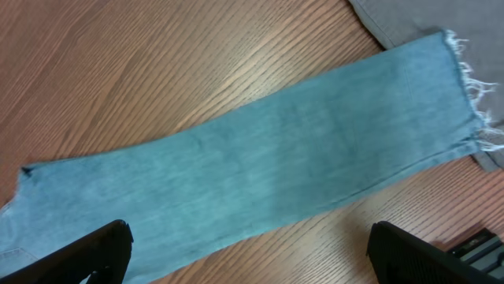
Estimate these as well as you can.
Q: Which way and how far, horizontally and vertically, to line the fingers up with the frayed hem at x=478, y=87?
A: Roughly 260 mm right and 6 mm up.
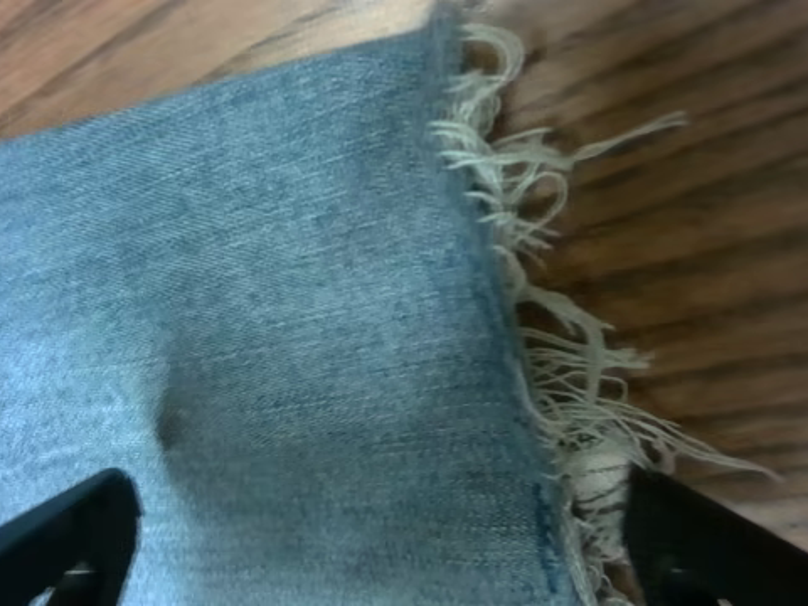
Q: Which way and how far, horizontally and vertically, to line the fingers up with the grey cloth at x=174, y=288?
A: Roughly 36 mm left and 33 mm up.
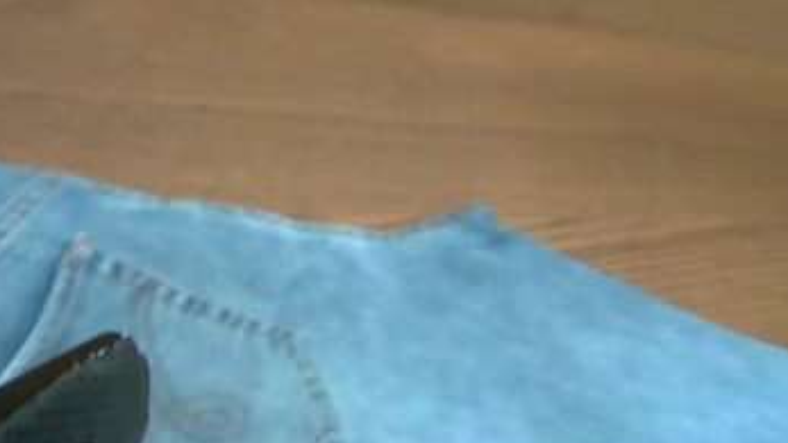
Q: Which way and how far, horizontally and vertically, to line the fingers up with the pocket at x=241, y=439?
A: Roughly 117 mm left and 209 mm down.
